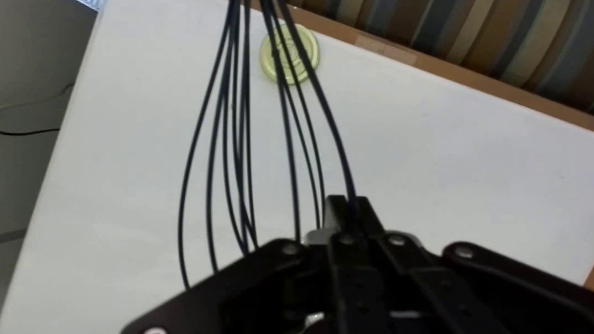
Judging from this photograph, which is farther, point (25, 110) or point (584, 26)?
point (25, 110)

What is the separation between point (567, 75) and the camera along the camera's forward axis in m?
0.452

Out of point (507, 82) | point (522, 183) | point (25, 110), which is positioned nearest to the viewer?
point (522, 183)

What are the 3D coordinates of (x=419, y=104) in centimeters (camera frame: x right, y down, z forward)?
(12.8, -6.5, 43.3)

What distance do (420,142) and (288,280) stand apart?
1.153 feet

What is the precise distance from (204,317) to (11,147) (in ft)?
3.840

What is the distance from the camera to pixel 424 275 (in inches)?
4.01

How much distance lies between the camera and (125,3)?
0.506 meters

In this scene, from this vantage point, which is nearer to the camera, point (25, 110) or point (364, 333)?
point (364, 333)

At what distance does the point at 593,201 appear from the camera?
402 mm

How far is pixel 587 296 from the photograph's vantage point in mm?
103

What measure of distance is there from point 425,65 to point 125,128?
363mm

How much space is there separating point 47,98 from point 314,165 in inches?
36.52

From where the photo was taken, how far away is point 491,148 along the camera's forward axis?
41.9 cm

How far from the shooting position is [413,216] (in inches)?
17.06

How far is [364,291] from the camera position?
94 millimetres

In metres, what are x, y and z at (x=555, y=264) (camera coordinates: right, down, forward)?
(0.254, 0.096, 0.409)

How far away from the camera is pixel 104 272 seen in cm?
52.1

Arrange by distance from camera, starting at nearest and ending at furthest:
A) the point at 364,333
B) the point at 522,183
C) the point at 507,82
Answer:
the point at 364,333 → the point at 522,183 → the point at 507,82

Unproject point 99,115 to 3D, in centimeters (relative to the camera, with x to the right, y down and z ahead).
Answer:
(-25.3, -6.6, 51.2)

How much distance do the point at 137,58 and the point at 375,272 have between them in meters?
0.481

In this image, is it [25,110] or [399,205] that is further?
[25,110]

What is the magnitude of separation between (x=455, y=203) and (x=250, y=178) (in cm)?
21.7
